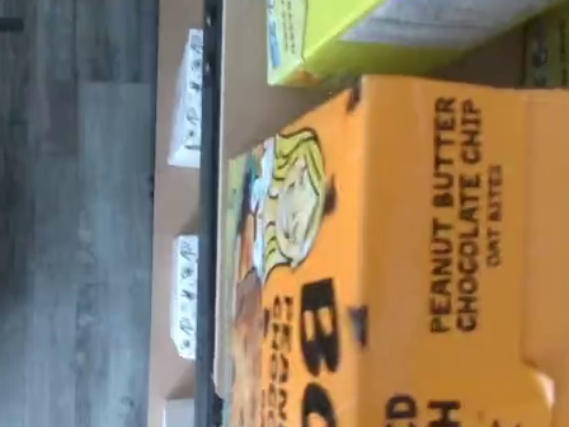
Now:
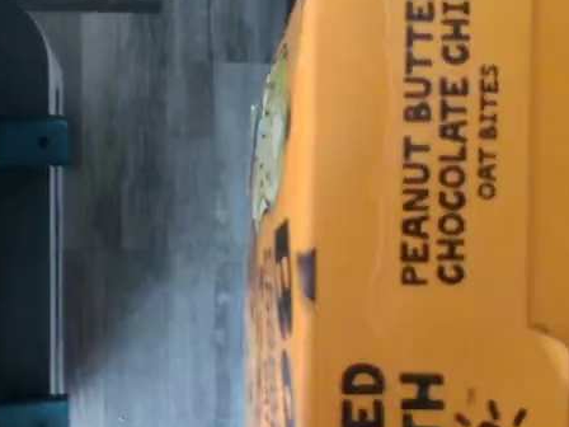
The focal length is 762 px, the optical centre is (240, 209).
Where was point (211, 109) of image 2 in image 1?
[75, 129]
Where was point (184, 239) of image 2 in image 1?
[45, 260]
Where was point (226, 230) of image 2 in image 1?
[90, 250]
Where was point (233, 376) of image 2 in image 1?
[93, 401]
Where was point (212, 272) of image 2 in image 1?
[74, 294]
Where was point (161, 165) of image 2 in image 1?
[22, 185]
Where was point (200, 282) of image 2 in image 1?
[60, 304]
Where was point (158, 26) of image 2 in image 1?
[20, 44]
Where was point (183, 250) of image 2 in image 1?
[43, 272]
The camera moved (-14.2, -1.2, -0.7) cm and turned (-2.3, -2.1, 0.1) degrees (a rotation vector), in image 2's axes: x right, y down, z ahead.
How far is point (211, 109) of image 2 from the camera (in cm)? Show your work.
Match in image 1: (75, 129)
Lens distortion: small
With the camera's turn undone = (75, 129) rotated by (2.3, 2.1, -0.1) degrees = (103, 99)
Disparity in x = 103 - 211 = -108 px
Pixels from centre = 103 - 240 = -137 px
Depth = (focal length × move right - pixels from centre × move ahead) / disparity = (762 × (-14.2) - (-137) × (-0.7)) / (-108) = (-10820.4 - 95.9) / (-108) = -10916.3 / (-108) = 101.1 cm
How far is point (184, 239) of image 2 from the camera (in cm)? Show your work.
Match in image 1: (45, 260)
Lens distortion: small
With the camera's turn undone = (45, 260) rotated by (2.3, 2.1, -0.1) degrees = (75, 229)
Disparity in x = 75 - 184 = -109 px
Pixels from centre = 75 - 240 = -165 px
Depth = (focal length × move right - pixels from centre × move ahead) / disparity = (762 × (-14.2) - (-165) × (-0.7)) / (-109) = (-10820.4 - 115.5) / (-109) = -10935.9 / (-109) = 100.3 cm
